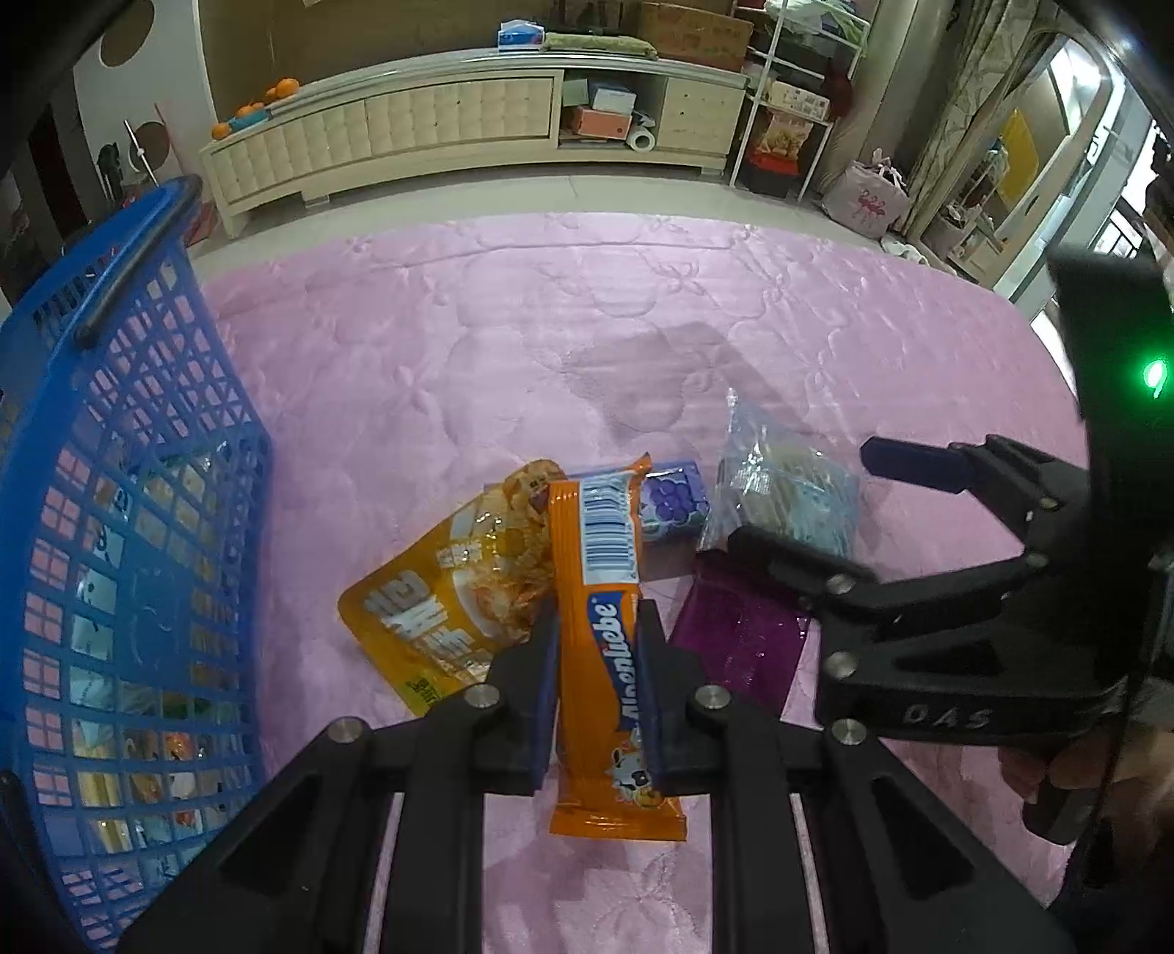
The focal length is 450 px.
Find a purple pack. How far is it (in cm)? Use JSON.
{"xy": [742, 638], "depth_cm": 15.1}
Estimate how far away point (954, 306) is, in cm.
29.5
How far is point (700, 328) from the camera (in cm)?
22.4
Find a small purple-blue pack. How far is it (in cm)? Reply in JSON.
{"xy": [672, 503], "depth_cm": 15.4}
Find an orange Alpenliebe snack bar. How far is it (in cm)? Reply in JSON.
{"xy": [606, 638], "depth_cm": 10.3}
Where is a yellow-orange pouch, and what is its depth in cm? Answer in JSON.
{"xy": [456, 587], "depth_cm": 13.5}
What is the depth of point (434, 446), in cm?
17.6
